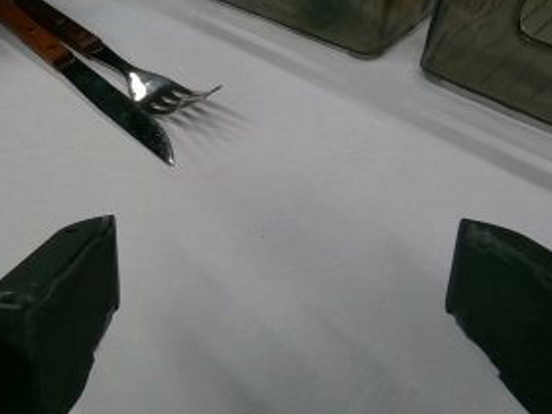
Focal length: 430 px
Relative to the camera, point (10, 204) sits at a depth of 17.0 centimeters.
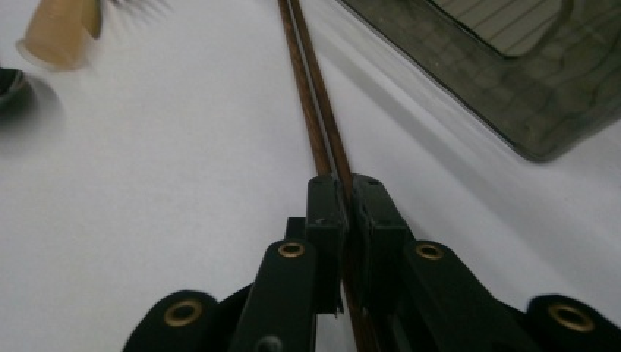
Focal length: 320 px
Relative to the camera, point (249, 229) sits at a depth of 12.3 centimeters.
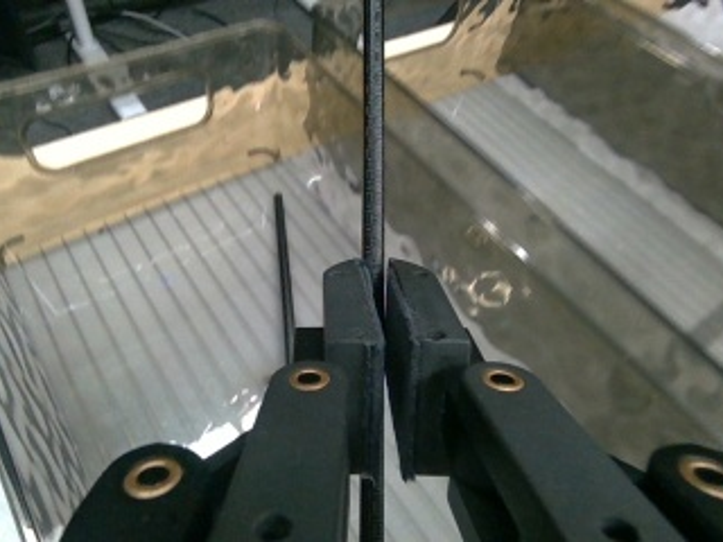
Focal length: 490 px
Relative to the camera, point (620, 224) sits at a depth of 29.2 centimeters.
